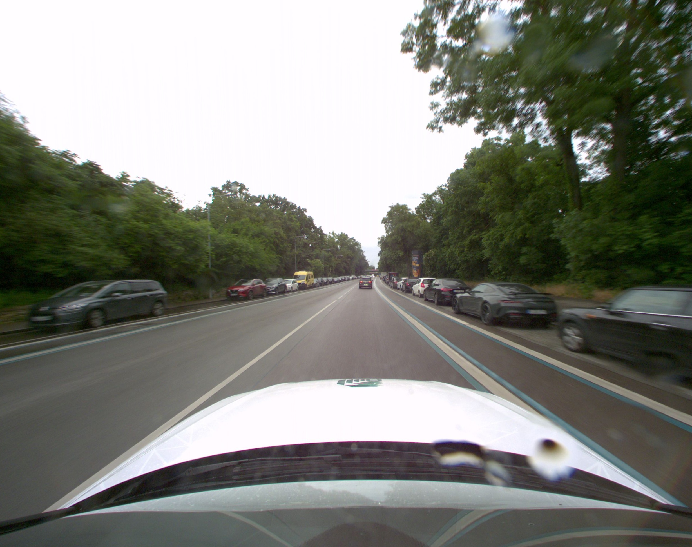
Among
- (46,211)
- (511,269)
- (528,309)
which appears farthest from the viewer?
(511,269)

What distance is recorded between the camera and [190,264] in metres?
17.7

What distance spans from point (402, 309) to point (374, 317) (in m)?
2.84

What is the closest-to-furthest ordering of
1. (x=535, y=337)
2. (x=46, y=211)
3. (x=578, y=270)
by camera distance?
(x=535, y=337)
(x=46, y=211)
(x=578, y=270)

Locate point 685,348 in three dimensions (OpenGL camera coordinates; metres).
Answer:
(4.55, -0.99, -3.48)

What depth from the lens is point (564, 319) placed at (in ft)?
18.8

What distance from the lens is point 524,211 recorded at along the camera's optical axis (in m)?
18.4

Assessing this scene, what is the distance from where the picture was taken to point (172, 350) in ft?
20.3

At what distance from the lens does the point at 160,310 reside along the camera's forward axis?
41.5 feet

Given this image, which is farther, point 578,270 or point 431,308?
point 578,270

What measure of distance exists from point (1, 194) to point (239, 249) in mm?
13002

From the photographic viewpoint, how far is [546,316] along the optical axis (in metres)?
7.50

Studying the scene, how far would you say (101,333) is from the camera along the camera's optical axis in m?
8.60

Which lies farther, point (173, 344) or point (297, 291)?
point (297, 291)

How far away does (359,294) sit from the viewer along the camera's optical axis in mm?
23883

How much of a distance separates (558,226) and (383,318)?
10865 millimetres

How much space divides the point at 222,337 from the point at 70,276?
1229 cm

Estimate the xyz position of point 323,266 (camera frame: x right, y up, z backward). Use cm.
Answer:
(-536, 167, -6724)

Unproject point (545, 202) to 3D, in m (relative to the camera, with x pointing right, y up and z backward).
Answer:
(12.55, 4.37, -16.70)

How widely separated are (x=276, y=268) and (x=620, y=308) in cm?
3467

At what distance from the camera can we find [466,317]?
10297mm

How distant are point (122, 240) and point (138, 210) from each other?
3211 millimetres

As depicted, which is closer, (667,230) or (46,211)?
(667,230)
